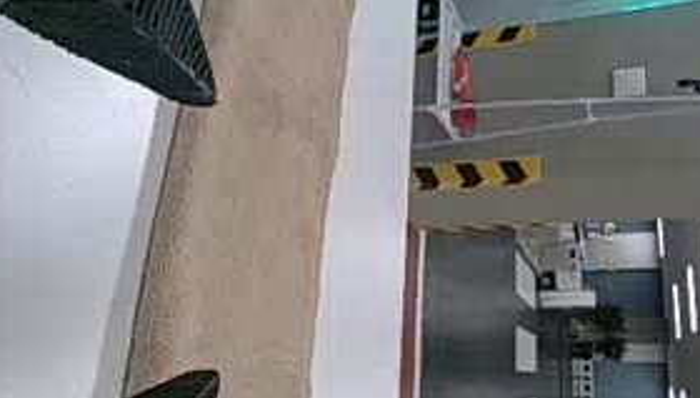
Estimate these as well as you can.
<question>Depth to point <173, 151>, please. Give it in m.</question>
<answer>0.31 metres</answer>
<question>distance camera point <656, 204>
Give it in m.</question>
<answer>2.34 metres</answer>
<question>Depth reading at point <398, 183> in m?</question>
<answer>0.62 metres</answer>
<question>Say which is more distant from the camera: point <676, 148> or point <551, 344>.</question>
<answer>point <551, 344></answer>
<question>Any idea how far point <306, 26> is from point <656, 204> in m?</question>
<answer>2.39 metres</answer>
